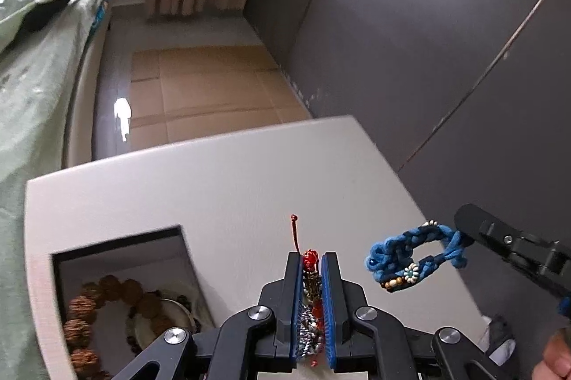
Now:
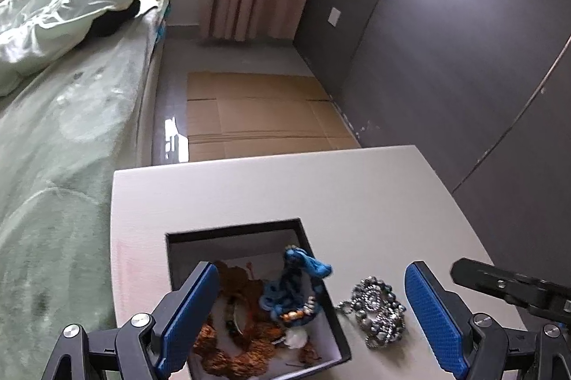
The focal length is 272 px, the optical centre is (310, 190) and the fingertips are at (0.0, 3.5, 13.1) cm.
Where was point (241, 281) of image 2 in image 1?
[137, 294]
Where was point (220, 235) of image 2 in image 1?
[107, 249]
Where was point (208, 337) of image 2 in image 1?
[89, 360]
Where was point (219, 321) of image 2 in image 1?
[120, 338]
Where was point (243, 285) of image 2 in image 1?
[139, 298]
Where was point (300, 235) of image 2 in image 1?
[183, 241]
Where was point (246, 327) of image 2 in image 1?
[148, 341]
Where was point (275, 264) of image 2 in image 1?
[177, 271]
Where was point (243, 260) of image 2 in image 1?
[140, 269]
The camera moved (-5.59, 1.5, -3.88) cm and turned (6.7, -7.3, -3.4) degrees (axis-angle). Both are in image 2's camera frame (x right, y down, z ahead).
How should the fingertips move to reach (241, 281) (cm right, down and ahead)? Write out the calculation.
In image 1: (137, 294)
Lens distortion: too large to triangulate
Estimated depth ~ 19.5 cm
Right of the camera ~ -5.2 cm
Down from the camera ~ 7.0 cm
Offset = (right, down, depth) - fingertips = (-5.2, 7.0, 19.5) - (0.0, 3.5, 13.1) = (-5.2, 3.5, 6.4) cm
Between the fingers? no
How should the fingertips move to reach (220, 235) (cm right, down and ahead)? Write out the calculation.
In image 1: (107, 249)
Lens distortion: too large to triangulate
Estimated depth ~ 18.3 cm
Right of the camera ~ -6.4 cm
Down from the camera ~ 3.2 cm
Offset = (right, down, depth) - fingertips = (-6.4, 3.2, 18.3) - (0.0, 3.5, 13.1) = (-6.4, -0.3, 5.2) cm
Between the fingers? no
